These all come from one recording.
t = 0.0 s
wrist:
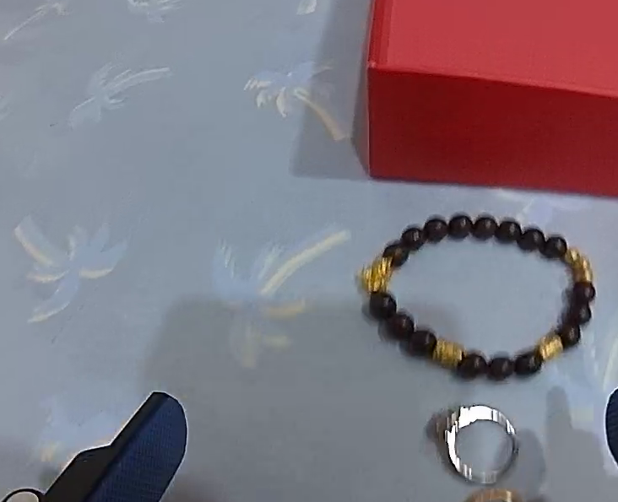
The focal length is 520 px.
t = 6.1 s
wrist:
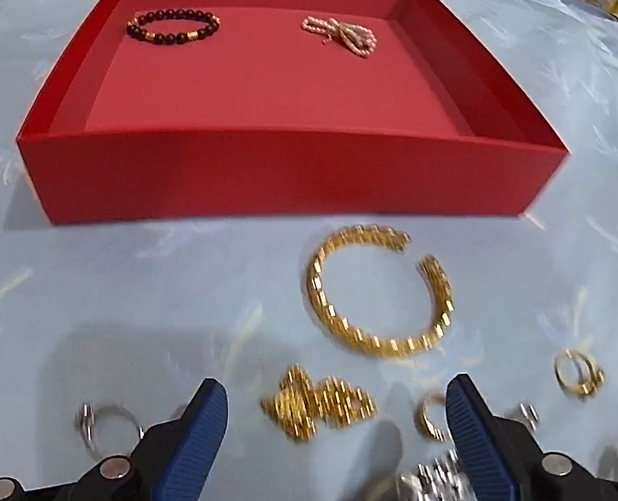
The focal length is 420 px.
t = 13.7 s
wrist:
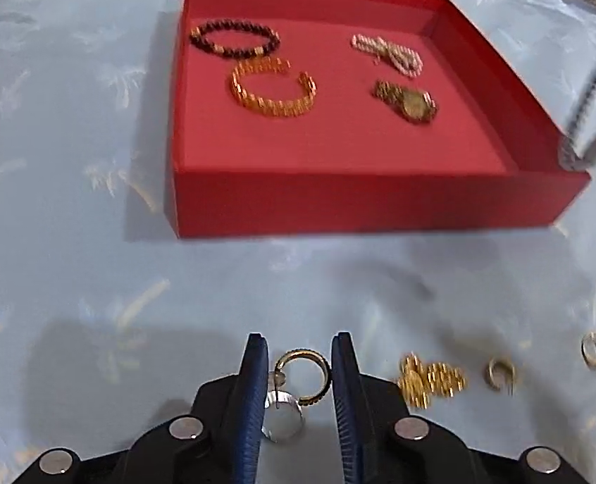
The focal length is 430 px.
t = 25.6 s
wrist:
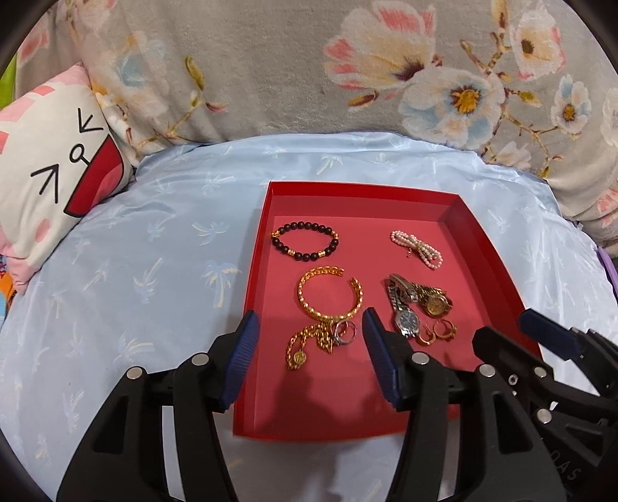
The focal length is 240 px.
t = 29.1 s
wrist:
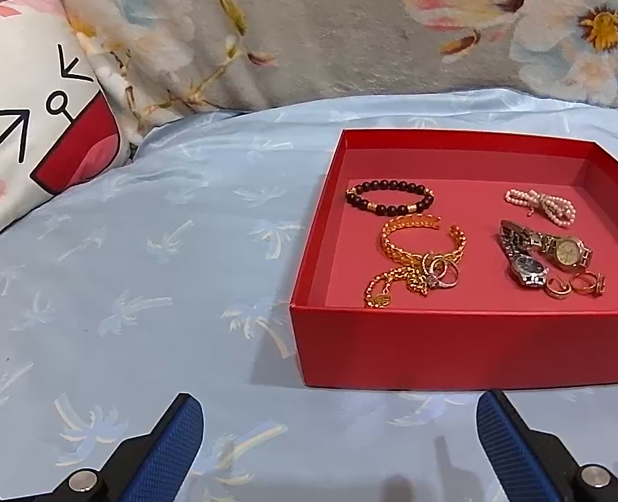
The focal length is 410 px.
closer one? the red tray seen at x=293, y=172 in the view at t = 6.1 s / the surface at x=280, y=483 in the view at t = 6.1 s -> the surface at x=280, y=483 in the view at t = 6.1 s
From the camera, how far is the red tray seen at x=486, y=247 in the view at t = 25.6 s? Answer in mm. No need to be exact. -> 207 millimeters
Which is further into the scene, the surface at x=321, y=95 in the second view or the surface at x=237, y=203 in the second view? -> the surface at x=321, y=95 in the second view
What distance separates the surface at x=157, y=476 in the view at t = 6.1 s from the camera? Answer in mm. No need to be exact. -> 71 millimeters
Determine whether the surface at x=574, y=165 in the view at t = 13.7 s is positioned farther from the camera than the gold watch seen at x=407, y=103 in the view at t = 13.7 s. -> no
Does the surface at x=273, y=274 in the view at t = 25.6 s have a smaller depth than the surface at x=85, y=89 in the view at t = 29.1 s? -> yes
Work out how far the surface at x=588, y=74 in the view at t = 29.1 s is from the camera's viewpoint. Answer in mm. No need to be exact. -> 423 millimeters
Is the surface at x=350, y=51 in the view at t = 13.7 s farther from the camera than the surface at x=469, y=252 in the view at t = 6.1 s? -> yes
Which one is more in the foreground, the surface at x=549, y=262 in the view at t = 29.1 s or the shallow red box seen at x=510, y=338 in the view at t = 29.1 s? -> the shallow red box seen at x=510, y=338 in the view at t = 29.1 s
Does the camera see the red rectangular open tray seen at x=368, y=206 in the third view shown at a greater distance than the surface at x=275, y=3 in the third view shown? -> no
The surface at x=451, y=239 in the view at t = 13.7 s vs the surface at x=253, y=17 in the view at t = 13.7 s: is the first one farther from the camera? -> no
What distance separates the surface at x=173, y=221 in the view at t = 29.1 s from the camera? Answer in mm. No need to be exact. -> 347 millimeters
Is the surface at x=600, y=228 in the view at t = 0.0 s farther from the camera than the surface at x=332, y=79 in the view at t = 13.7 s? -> no
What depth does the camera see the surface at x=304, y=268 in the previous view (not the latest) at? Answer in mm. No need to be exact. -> 234 millimeters
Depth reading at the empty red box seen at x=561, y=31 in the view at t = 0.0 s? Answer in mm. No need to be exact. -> 221 millimeters
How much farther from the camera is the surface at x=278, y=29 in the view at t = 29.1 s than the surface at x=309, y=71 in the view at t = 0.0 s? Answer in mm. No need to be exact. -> 261 millimeters
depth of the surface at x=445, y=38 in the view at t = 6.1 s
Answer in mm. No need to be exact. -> 273 millimeters
